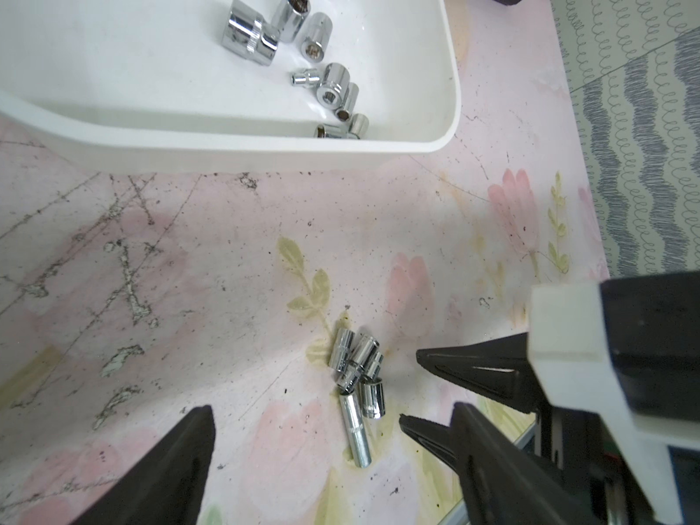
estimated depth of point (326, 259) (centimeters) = 21
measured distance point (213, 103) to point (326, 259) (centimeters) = 12
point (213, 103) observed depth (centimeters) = 17
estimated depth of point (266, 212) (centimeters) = 19
